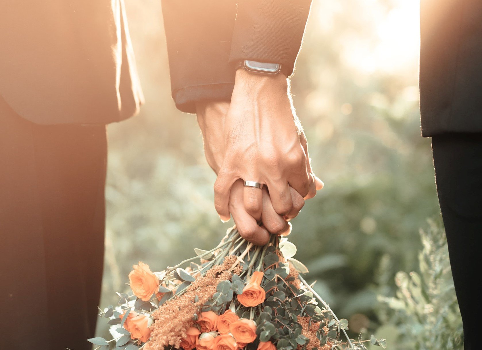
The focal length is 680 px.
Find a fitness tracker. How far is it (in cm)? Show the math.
Location: (261, 67)
Endpoints: (238, 64), (280, 69)
Apparent size = √((280 - 238)² + (69 - 64)²) = 42 px
True size ≈ 4.5 cm
Depth = focal length × true size / apparent size = 680 × 4.5 / 42 = 72.9 cm
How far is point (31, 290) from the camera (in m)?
0.743
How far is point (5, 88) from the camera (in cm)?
71.3
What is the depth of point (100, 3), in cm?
79.3
